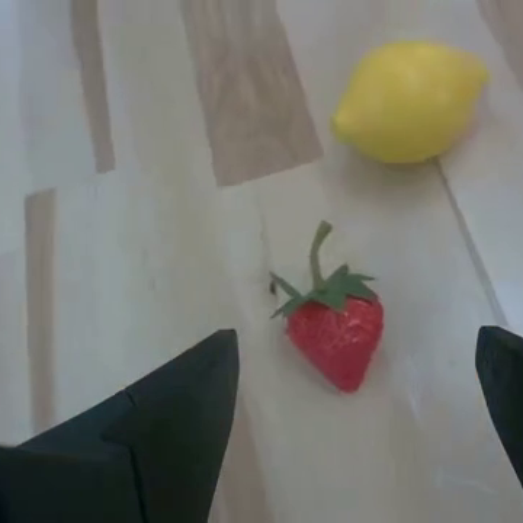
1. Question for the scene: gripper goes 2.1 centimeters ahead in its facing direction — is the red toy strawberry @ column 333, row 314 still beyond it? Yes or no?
yes
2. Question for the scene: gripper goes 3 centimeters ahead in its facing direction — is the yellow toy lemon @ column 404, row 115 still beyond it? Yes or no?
yes
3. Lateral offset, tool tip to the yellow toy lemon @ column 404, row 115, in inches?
0.8 right
